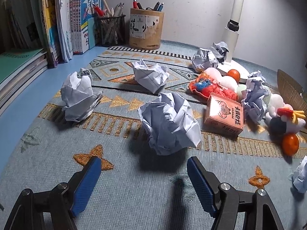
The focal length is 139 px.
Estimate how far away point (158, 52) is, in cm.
35.2
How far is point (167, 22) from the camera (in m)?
0.360
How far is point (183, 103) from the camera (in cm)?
11.8
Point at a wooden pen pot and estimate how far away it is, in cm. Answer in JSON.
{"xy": [146, 28], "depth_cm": 31.3}
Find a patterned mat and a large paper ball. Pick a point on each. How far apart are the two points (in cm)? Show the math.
Patterned mat: pixel (122, 208), depth ~ 10.4 cm
Large paper ball: pixel (170, 124), depth ~ 11.0 cm
Gap across the image ~ 8.4 cm
Depth gap = 11.0 - 10.4 = 0.6 cm
Distance = sqrt(gap across the image**2 + depth gap**2) = sqrt(8.4**2 + 0.6**2) = 8.4 cm
